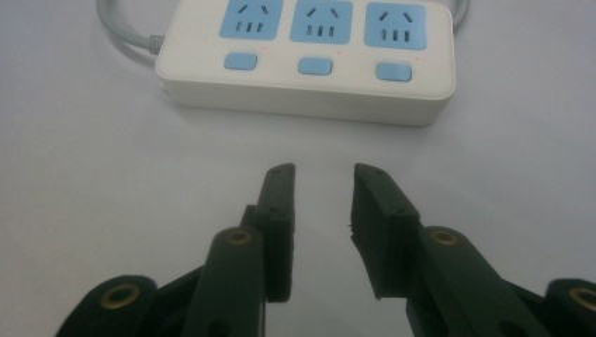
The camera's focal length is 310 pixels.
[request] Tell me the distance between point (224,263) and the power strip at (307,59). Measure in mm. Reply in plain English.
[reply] Approximately 135mm.
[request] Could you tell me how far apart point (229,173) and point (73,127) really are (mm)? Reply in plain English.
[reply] About 112mm.
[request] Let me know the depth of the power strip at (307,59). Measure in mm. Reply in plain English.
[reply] Roughly 170mm.
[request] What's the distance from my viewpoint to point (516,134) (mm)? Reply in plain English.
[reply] 180mm, roughly.
